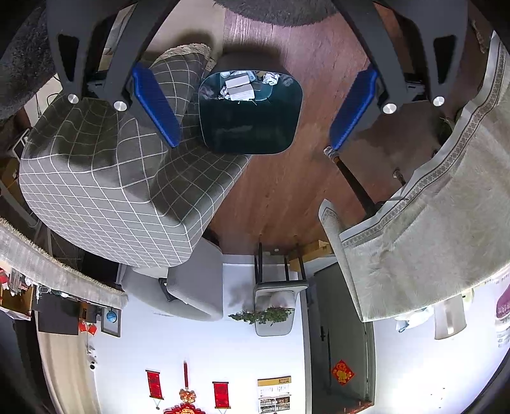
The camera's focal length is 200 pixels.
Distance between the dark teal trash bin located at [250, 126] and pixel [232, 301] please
1.6 meters

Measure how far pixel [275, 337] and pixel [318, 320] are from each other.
1.2 meters

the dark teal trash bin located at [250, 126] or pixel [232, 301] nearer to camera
the dark teal trash bin located at [250, 126]

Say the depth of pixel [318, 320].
2.4 meters

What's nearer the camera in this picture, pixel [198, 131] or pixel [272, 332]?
pixel [198, 131]

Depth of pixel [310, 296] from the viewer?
2.7 meters

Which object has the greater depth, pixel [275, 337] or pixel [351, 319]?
pixel [351, 319]

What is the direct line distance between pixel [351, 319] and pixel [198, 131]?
2.5 meters

